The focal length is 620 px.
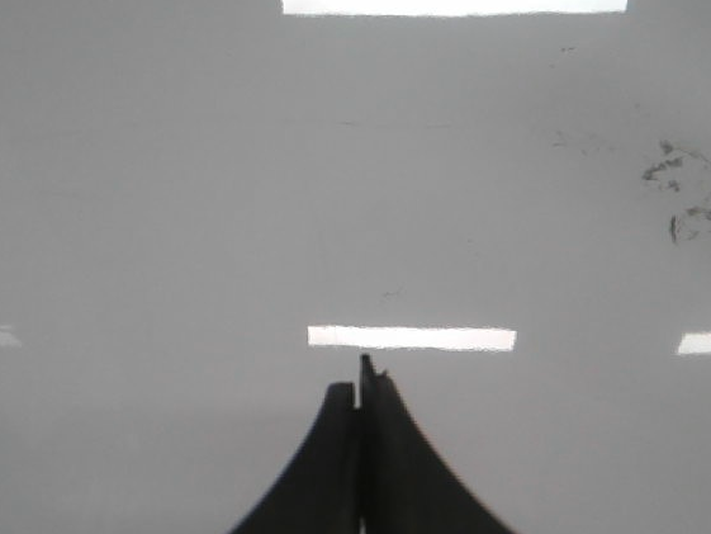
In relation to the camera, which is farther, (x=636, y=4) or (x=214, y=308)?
(x=636, y=4)

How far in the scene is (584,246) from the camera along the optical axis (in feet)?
1.127

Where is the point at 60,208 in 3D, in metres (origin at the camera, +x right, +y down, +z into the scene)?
(-0.165, -0.033, 0.349)

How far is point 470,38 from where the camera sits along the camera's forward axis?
365 millimetres

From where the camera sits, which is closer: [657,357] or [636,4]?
[657,357]

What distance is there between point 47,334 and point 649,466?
32.1 centimetres

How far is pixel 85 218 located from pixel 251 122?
0.351 feet

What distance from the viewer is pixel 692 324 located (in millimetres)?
336

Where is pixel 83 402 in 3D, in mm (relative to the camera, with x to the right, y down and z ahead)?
(-143, 71, 330)

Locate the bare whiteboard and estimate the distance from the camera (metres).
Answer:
(141,194), 0.350 metres

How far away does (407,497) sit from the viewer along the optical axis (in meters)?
0.076

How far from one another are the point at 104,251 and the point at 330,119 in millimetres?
146

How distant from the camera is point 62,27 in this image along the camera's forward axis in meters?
0.367

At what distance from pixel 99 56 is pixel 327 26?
134 millimetres

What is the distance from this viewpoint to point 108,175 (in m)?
0.352

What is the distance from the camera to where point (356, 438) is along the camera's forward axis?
0.301 ft

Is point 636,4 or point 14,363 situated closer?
point 14,363

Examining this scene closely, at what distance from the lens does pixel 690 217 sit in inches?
13.62
